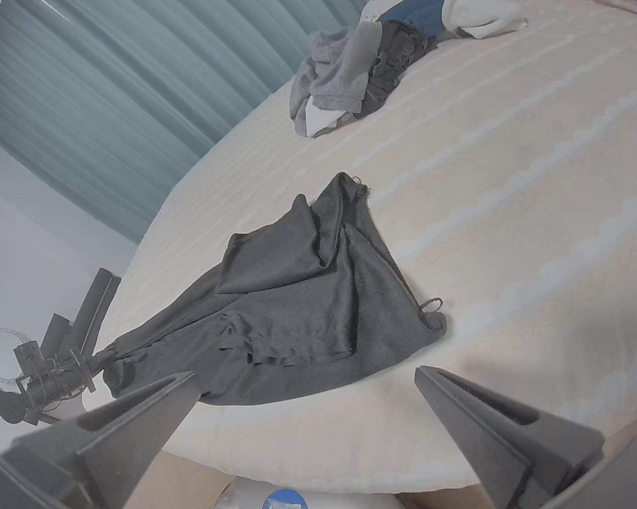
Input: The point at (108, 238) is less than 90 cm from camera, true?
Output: no
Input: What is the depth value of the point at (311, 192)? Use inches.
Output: 12.3 in
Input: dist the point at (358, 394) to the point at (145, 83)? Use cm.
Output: 199.2 cm
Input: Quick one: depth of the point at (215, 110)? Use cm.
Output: 139.2 cm
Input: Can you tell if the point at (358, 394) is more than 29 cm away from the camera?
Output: no
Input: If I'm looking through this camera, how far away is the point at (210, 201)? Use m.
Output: 0.610 m
